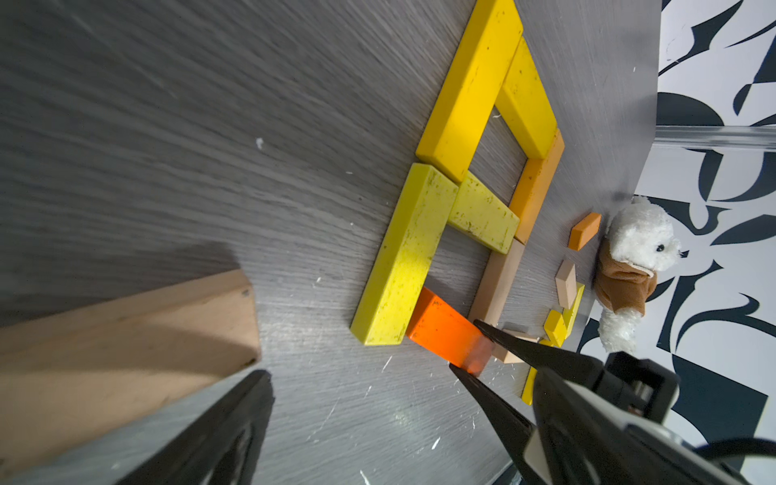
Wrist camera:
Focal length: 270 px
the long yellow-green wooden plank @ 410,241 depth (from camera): 0.134 meters
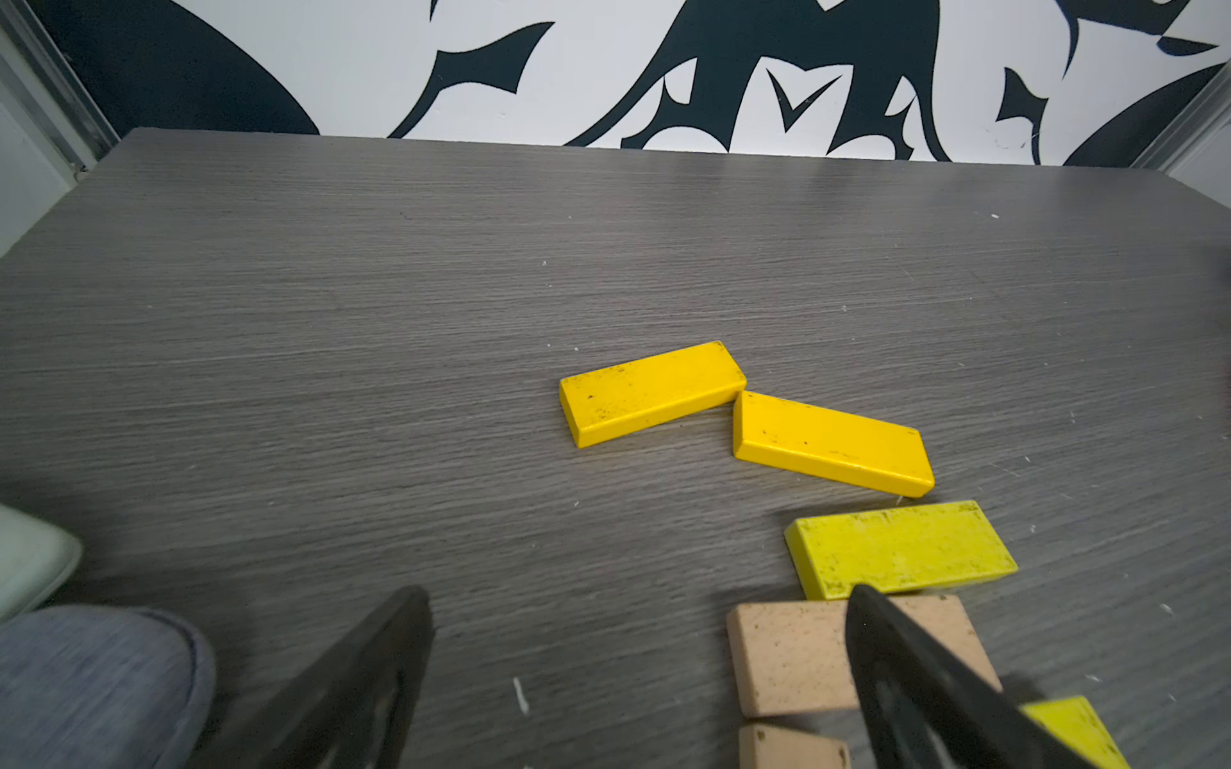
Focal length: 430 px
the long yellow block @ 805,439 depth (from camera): 0.200 meters
